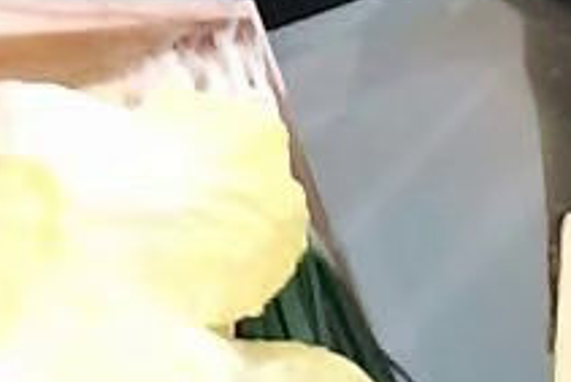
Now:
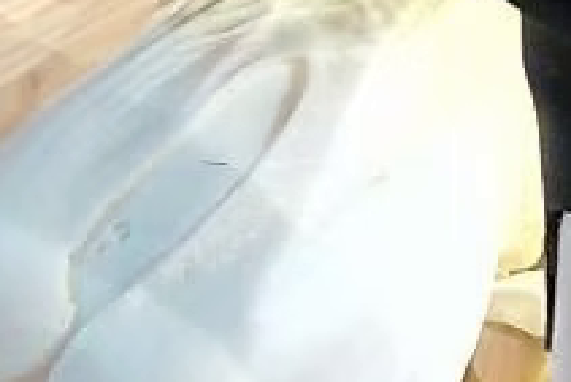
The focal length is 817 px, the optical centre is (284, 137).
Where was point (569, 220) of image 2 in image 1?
on the gripper
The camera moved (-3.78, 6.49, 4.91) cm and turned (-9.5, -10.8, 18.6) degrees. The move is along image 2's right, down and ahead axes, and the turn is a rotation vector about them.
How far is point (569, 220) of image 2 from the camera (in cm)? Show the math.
Same point in image 1: it moves with the camera, so can't triangulate
Depth ≈ 7.3 cm
